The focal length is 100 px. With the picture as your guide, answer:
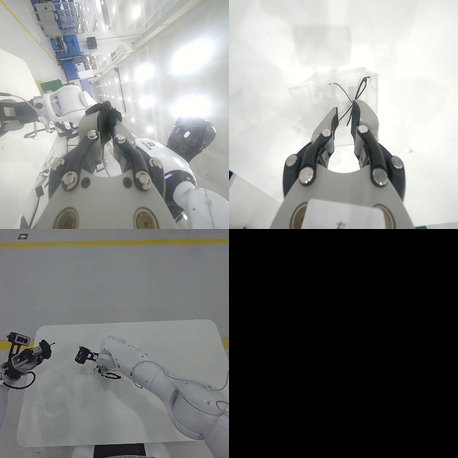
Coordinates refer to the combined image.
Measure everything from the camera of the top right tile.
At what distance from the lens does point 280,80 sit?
13.3 centimetres

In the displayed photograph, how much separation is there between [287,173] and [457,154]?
31.9 cm

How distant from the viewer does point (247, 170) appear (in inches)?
9.56

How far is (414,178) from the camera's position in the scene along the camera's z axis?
0.259 metres

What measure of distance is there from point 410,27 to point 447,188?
409 millimetres

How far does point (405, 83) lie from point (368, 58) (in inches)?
2.64

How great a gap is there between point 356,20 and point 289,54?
0.293ft

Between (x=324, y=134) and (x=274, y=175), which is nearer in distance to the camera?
(x=324, y=134)

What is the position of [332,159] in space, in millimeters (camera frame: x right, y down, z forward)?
(-25, 97, 221)

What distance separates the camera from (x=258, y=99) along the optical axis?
0.486 ft

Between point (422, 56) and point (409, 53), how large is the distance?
1.8cm

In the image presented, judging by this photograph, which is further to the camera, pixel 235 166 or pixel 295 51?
pixel 235 166

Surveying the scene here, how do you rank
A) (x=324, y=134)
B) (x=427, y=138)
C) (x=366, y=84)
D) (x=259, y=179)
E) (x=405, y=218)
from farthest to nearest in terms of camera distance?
(x=259, y=179) > (x=427, y=138) > (x=366, y=84) > (x=324, y=134) > (x=405, y=218)

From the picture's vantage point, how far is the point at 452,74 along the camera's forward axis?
13.0 cm

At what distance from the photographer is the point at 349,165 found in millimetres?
234

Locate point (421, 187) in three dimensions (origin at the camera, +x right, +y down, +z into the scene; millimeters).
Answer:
(211, 196, 279)

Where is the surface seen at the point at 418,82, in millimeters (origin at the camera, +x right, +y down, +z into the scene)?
(108, -47, 136)

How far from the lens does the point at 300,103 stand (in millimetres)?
151

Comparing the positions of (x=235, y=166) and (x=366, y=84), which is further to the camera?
(x=235, y=166)

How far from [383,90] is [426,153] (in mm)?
179

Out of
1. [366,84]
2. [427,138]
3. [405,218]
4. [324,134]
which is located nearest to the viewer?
[405,218]

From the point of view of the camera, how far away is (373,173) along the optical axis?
2.31 inches

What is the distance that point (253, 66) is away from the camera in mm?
124
